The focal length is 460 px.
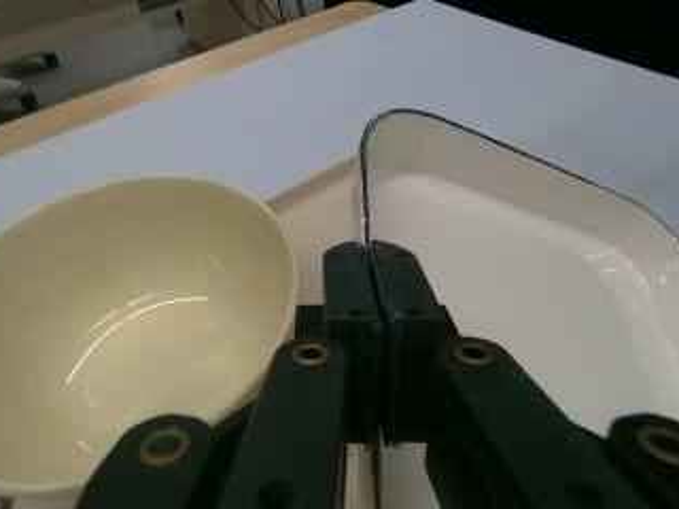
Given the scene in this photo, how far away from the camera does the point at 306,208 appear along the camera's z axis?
266 millimetres

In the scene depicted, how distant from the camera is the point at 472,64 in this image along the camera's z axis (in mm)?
392

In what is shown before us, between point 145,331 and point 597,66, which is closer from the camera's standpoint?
point 145,331

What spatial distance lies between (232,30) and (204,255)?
156.2 cm

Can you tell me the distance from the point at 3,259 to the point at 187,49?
6.012ft

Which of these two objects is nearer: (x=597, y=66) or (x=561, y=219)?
(x=561, y=219)

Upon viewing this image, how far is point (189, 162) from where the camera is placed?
0.988 feet

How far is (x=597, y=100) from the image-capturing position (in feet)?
1.147

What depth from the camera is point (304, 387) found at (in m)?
0.062

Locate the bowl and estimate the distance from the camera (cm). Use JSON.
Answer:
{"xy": [96, 319], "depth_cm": 19.9}

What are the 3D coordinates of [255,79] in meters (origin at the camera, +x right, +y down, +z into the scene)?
(-0.070, -0.146, 0.378)

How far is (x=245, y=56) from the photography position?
0.458m

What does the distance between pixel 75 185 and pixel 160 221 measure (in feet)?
0.449

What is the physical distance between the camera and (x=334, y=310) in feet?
0.249

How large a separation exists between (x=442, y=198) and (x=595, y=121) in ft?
0.788

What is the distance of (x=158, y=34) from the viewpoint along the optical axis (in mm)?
1842

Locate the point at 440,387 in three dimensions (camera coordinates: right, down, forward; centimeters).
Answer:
(1.4, 1.9, 6.5)

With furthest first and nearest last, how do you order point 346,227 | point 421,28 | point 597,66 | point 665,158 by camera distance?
point 421,28
point 597,66
point 665,158
point 346,227
